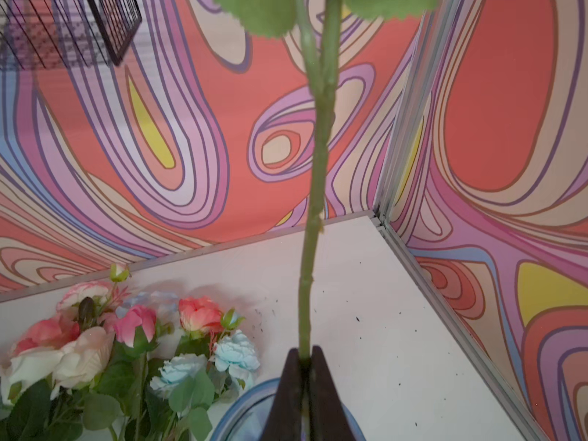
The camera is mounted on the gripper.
Q1. If I drew a straight line from pixel x=538, y=298 to pixel x=335, y=237, how long would it be? Report lengths in inches.
A1. ~13.4 inches

Q2. Hey, which is nearer the camera, pixel x=139, y=210 or pixel x=135, y=303?
A2. Pixel x=135, y=303

Q3. Pixel x=334, y=145 or pixel x=537, y=34: which one is farther away from the camera?
A3. Pixel x=334, y=145

Q4. Measure how far pixel x=537, y=34 and pixel x=334, y=145 are from each other. Report lengths in inches.
A4. ~12.0 inches

Q5. In this image, which is closer: pixel x=538, y=298 or pixel x=233, y=148?
A5. Pixel x=538, y=298

Q6. What's the depth to pixel x=335, y=237? Report lengths in inches.
A6. ~22.0 inches

